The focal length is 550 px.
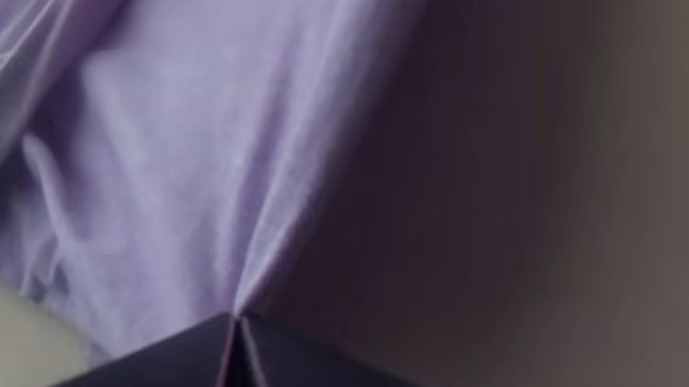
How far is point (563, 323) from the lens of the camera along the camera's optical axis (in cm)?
18.6

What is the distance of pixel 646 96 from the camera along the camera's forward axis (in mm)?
193

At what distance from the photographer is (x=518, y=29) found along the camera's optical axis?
0.679 ft

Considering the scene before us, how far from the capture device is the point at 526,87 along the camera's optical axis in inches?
7.98

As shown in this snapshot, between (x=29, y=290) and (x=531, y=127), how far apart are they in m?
0.228

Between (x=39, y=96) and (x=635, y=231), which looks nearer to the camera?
(x=635, y=231)

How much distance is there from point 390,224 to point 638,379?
11.3cm

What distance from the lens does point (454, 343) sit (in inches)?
7.55

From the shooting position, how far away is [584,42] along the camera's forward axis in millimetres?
201

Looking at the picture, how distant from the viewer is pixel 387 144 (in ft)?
0.687

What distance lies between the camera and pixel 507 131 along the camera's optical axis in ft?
0.661

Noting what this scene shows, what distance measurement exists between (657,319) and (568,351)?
0.038 metres

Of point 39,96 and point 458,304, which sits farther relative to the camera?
point 39,96

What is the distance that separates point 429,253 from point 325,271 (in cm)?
3.9

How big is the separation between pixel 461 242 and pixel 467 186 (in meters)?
0.020

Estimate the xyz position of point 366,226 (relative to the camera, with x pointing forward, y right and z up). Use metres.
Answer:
(0.205, 0.008, -0.012)

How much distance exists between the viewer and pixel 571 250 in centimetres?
19.0

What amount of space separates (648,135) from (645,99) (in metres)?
0.014

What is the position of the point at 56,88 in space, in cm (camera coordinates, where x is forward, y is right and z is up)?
(24.0, -13.9, 5.2)

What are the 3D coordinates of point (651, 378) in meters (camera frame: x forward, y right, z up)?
(0.175, 0.118, -0.067)
